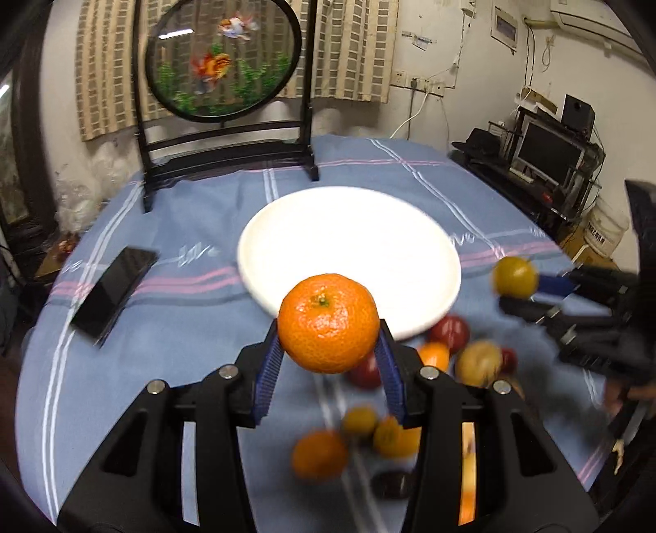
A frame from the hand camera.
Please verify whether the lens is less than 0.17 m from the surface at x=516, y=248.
No
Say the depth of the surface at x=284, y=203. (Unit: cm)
Estimated at 33.5 cm.
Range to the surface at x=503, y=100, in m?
Depth: 1.046 m.
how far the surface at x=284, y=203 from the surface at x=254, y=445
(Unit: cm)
Estimated: 28.8 cm.
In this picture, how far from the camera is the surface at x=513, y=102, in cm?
Around 104.5 cm.
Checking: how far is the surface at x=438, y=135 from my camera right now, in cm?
About 119.4 cm from the camera.
